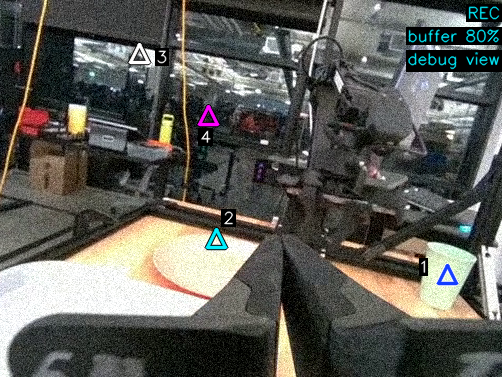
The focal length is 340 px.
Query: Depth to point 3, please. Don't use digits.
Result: three hundred twenty-four centimetres
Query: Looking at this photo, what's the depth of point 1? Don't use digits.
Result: sixty centimetres
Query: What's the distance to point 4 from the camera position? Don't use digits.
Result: three hundred thirty-eight centimetres
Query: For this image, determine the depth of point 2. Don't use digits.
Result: sixty-nine centimetres
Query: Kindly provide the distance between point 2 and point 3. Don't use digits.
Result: three hundred eight centimetres
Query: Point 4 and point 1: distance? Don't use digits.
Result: three hundred two centimetres
